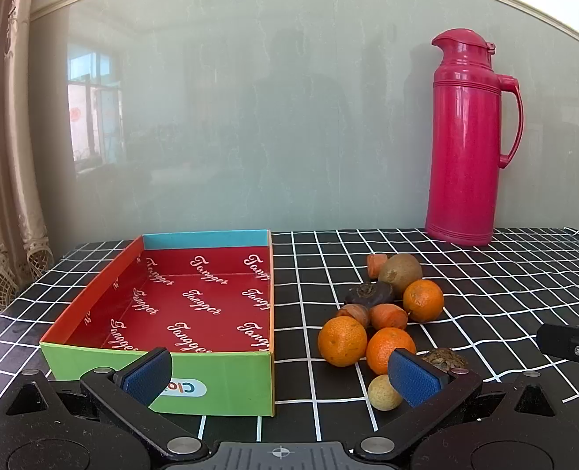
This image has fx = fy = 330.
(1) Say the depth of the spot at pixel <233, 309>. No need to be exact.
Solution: The camera is 13 in from the spot at pixel <233, 309>.
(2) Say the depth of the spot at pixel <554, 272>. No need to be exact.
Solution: The camera is 16 in from the spot at pixel <554, 272>.
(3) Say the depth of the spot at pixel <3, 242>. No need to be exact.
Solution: The camera is 18 in from the spot at pixel <3, 242>.
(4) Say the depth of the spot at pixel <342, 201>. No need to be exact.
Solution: The camera is 24 in from the spot at pixel <342, 201>.
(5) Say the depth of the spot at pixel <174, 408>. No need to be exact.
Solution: The camera is 8 in from the spot at pixel <174, 408>.
